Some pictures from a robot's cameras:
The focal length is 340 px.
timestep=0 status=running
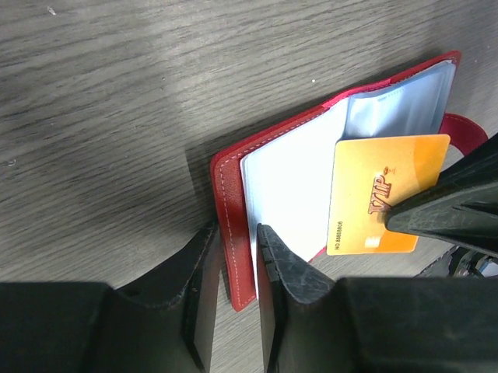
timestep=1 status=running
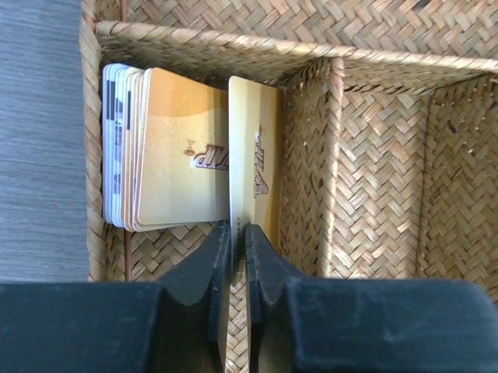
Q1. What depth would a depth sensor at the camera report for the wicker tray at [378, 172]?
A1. Approximately 18.8 cm

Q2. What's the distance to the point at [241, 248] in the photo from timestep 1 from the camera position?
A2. Approximately 13.5 cm

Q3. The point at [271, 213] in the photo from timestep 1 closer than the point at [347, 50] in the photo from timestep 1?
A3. No

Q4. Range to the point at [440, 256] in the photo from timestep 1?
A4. Approximately 18.1 cm

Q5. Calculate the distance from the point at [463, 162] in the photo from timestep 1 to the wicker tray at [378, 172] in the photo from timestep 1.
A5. Approximately 4.0 cm

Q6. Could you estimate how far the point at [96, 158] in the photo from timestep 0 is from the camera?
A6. Approximately 10.6 cm

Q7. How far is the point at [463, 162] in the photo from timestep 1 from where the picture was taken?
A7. Approximately 16.8 cm

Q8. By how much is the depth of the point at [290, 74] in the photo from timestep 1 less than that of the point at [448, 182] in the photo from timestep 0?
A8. 2.3 cm

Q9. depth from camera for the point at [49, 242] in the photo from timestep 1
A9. Approximately 16.2 cm

